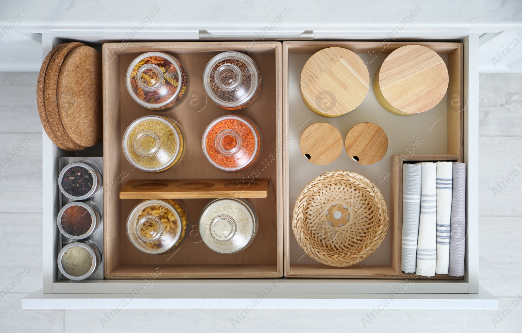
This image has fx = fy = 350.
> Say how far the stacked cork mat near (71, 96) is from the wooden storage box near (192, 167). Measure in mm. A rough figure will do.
Roughly 235 millimetres.
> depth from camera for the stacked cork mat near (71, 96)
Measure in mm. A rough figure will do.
Roughly 554 millimetres.
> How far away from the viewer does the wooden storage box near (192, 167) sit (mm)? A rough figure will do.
Roughly 669 millimetres.
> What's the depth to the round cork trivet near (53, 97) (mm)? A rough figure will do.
Roughly 537 millimetres.
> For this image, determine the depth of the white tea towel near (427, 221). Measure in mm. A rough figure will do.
Roughly 571 millimetres.
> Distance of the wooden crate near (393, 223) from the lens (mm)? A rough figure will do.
Roughly 623 millimetres.
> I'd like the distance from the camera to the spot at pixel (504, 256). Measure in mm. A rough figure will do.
Roughly 806 millimetres.
